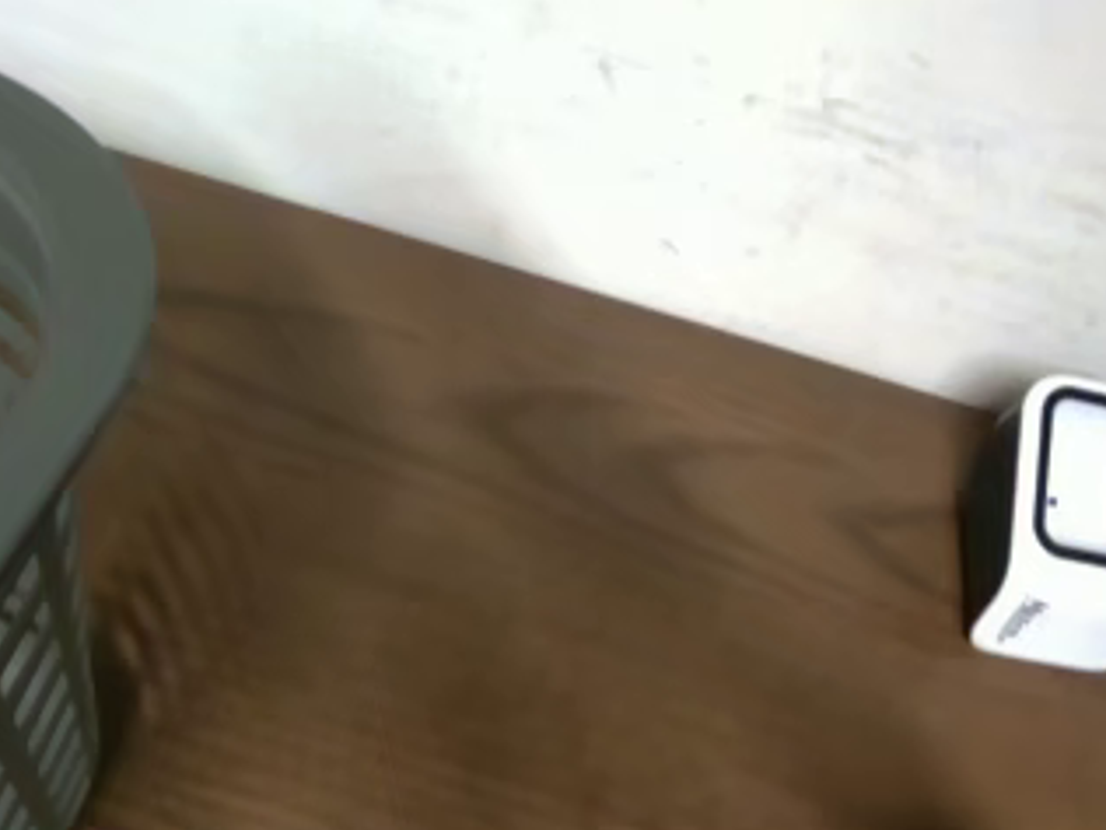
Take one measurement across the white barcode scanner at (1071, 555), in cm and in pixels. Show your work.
True size ~ 14.0 cm
Opposite edges: (1065, 666), (1081, 379)
Size in the image = sqrt((1081 - 1065)**2 + (666 - 379)**2) = 287 px
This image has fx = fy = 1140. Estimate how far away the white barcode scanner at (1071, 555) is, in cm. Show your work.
Depth = focal length * true size / size in the image = 1140 * 14.0 / 287 = 55.6 cm
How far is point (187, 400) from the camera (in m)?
0.546
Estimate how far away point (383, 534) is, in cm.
53.2
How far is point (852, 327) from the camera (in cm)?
62.2
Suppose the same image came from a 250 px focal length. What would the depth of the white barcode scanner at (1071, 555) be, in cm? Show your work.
Depth = focal length * true size / size in the image = 250 * 14.0 / 287 = 12.2 cm
